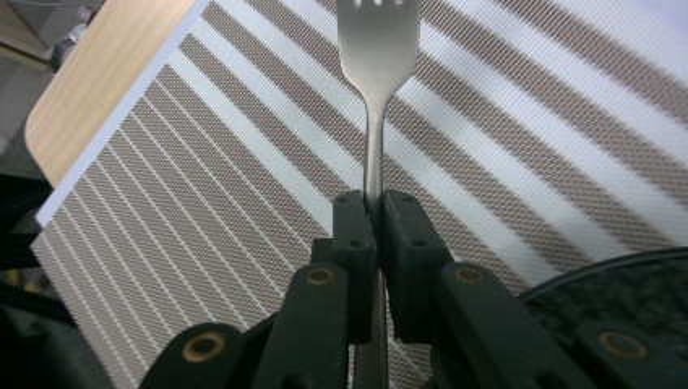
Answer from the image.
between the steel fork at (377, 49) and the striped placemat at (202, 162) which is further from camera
the striped placemat

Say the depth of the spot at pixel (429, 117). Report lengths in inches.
6 in

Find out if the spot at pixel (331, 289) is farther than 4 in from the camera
nope

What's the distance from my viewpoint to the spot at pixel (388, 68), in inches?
4 in

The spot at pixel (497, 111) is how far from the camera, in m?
0.15 m

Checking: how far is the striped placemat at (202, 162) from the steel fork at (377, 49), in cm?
14 cm

